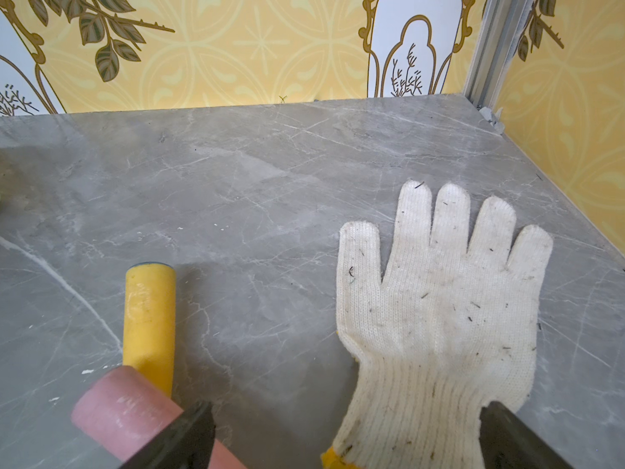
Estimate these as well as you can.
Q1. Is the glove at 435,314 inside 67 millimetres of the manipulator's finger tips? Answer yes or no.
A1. no

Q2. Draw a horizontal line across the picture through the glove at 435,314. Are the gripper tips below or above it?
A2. below

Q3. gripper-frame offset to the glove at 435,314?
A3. 62 millimetres to the right, 27 millimetres down and 85 millimetres forward

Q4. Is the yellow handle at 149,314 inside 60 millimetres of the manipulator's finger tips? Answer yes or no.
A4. no

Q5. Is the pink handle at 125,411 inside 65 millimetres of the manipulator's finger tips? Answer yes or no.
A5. no

